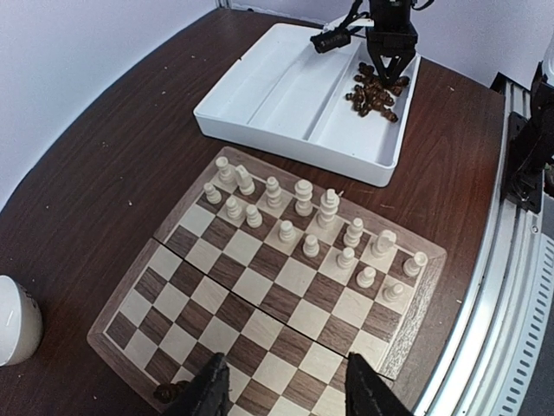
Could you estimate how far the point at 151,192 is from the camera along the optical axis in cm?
35.9

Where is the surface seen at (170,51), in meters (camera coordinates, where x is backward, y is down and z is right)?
(-0.525, -0.354, -0.245)

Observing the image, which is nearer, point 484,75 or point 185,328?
point 185,328

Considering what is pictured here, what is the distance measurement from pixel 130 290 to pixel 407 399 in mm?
305

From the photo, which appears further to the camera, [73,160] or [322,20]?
[322,20]

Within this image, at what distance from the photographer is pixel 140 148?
0.397m

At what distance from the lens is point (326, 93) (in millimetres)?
413

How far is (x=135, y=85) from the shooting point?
48.0 centimetres

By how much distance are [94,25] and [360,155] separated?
0.564 m

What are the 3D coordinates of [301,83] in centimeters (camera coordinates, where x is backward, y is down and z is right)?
(-42.7, -21.0, 2.7)

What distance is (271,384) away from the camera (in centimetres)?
22.9

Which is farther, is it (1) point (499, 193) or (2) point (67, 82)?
(2) point (67, 82)

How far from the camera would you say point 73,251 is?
0.328 m

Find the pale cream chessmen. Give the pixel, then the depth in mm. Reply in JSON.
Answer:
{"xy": [287, 231], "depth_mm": 271}

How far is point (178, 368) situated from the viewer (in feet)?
0.782

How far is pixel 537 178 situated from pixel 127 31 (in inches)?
31.76

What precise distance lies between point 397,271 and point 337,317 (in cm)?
7.5

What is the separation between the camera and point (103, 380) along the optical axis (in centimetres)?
25.3
